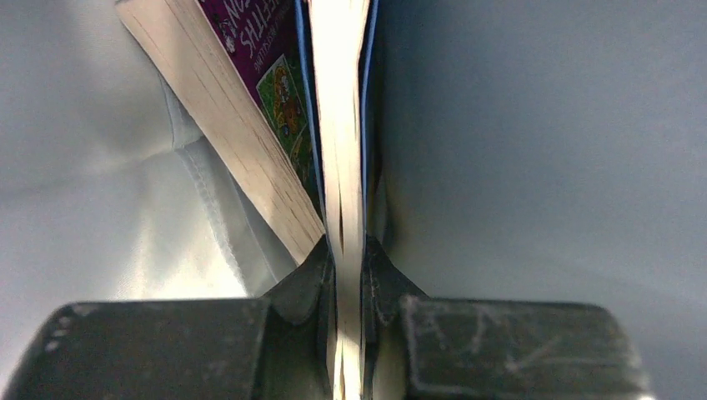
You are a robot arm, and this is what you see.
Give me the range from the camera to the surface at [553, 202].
0.154 m

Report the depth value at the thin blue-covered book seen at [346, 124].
0.088 m

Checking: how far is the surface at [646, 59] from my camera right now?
0.116 m

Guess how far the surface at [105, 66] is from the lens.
0.135 m

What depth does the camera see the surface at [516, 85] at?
0.141 m

